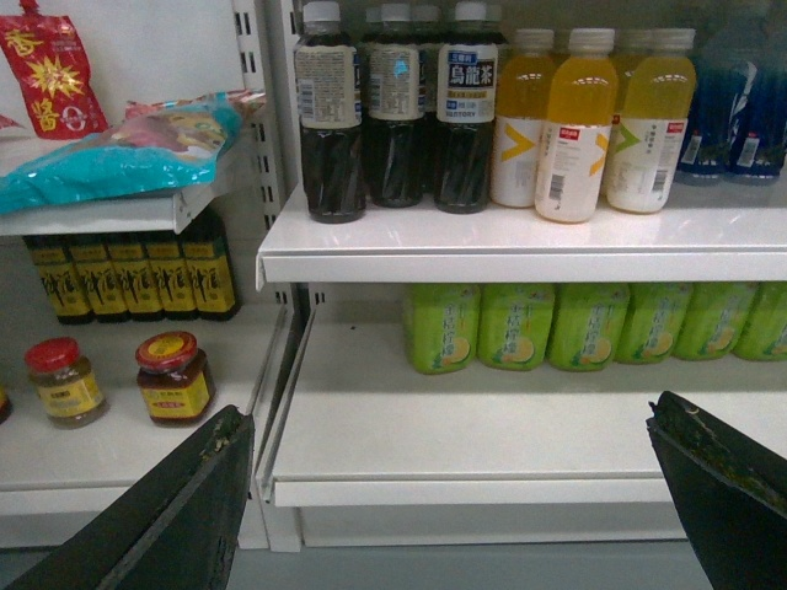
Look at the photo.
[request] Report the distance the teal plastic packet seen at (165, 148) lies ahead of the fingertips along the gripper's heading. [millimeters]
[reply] 381
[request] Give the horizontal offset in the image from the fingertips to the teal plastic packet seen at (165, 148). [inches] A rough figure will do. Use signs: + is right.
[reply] -9
